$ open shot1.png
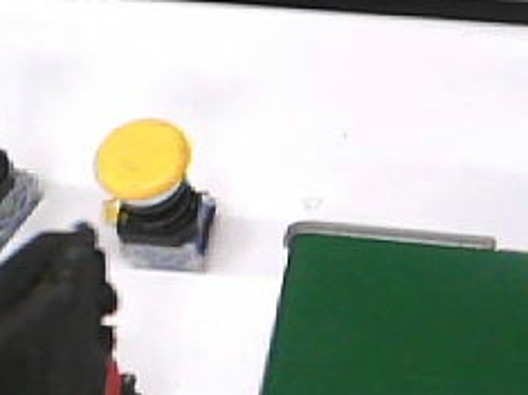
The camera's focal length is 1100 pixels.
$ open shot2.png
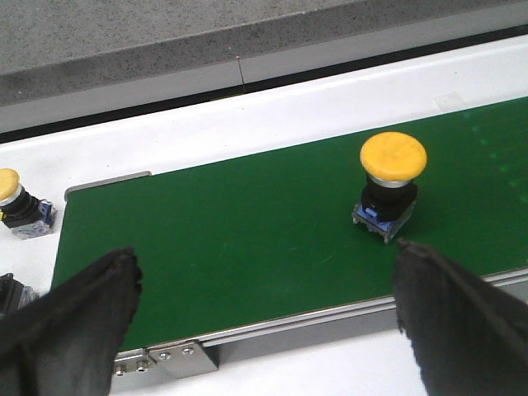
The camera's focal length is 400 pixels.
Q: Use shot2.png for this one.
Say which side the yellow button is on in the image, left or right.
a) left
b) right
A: b
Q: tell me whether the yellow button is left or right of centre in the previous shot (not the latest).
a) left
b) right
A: a
